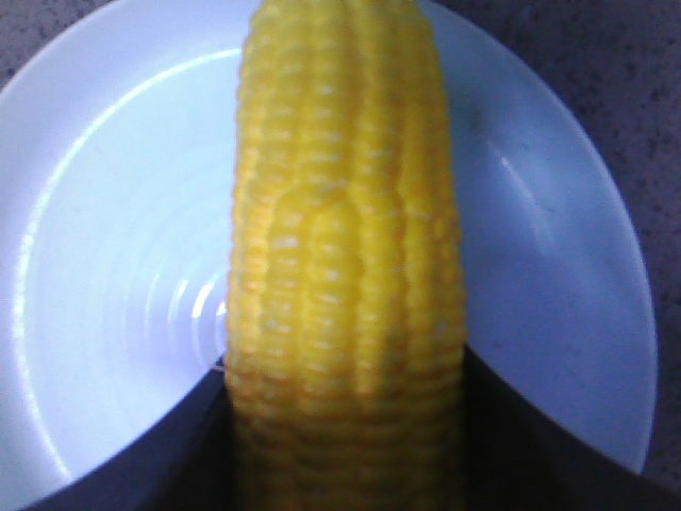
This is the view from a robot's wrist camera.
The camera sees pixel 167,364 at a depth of 14.8 cm.
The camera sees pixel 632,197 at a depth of 13.1 cm.
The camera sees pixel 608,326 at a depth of 12.6 cm.
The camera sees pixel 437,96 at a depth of 9.7 cm.
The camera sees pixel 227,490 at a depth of 9.3 cm.
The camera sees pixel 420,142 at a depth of 9.2 cm.
